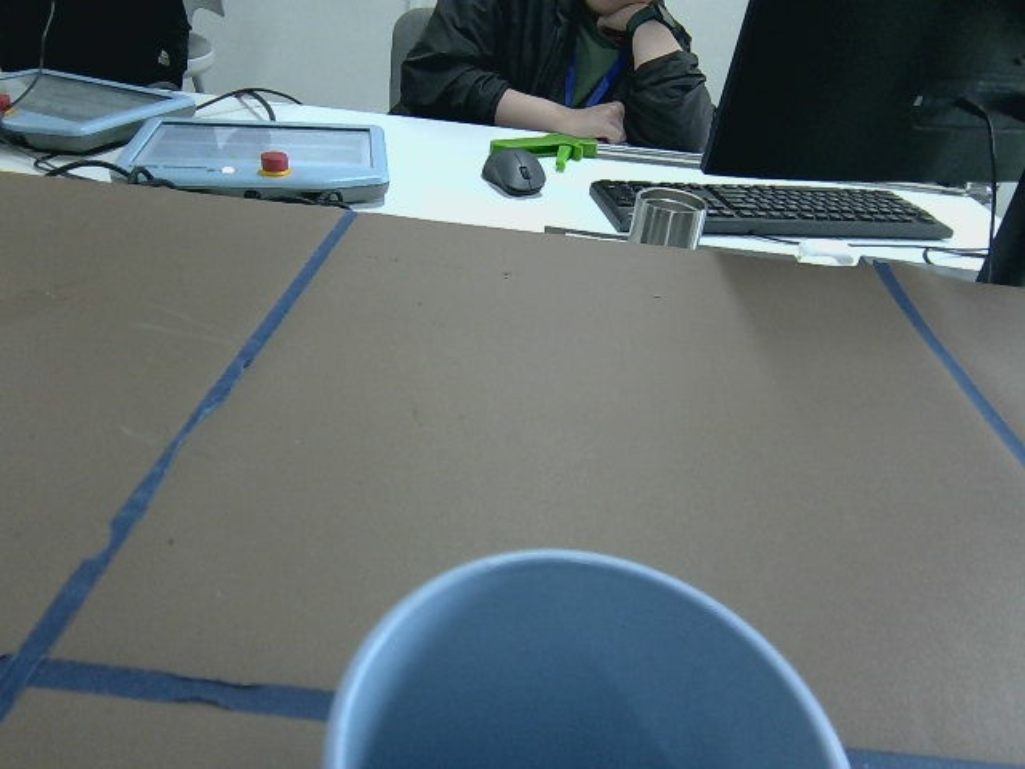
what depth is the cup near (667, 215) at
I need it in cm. The cup near (667, 215) lies at roughly 58.4cm from the camera.
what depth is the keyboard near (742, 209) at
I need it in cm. The keyboard near (742, 209) lies at roughly 90.6cm from the camera.
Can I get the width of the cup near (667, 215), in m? The cup near (667, 215) has a width of 0.054m.
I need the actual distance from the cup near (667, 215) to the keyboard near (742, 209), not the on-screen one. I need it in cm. A string stretched from the cup near (667, 215) to the keyboard near (742, 209) would measure 36.7cm.
